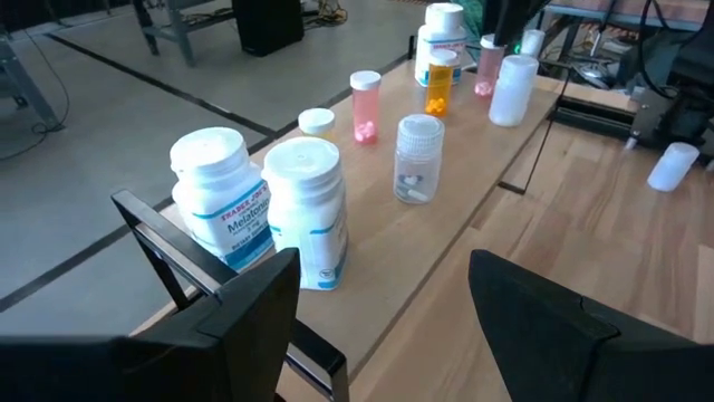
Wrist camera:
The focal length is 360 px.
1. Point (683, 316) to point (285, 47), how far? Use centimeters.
approximately 363.9 centimeters
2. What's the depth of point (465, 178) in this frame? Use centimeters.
approximately 30.3 centimeters
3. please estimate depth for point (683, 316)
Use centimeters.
approximately 36.3 centimeters
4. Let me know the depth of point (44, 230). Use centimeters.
approximately 168.7 centimeters
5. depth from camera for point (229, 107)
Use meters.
approximately 2.562 meters
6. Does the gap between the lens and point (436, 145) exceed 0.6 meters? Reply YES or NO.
NO
